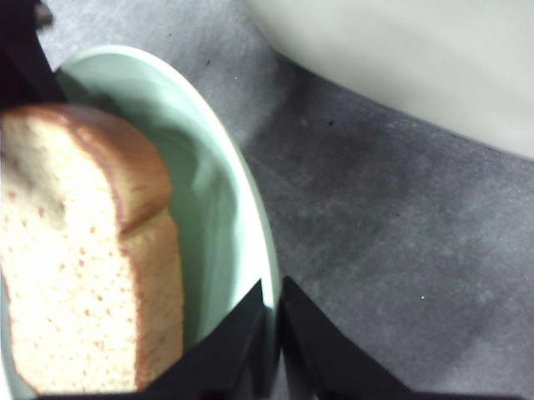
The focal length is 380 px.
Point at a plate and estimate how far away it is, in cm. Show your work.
Location: (218, 210)
Endpoints: (115, 46), (272, 373)
Apparent size = sqrt((272 - 115)^2 + (373 - 46)^2) = 363 px
Actual size ≈ 10.6 cm
Distance from the camera = focal length * actual size / apparent size = 380 * 10.6 / 363 = 11.1 cm
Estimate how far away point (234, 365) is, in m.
0.073
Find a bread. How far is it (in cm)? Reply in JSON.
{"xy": [92, 268], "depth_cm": 12.1}
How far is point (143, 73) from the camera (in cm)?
11.8
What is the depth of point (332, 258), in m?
0.234
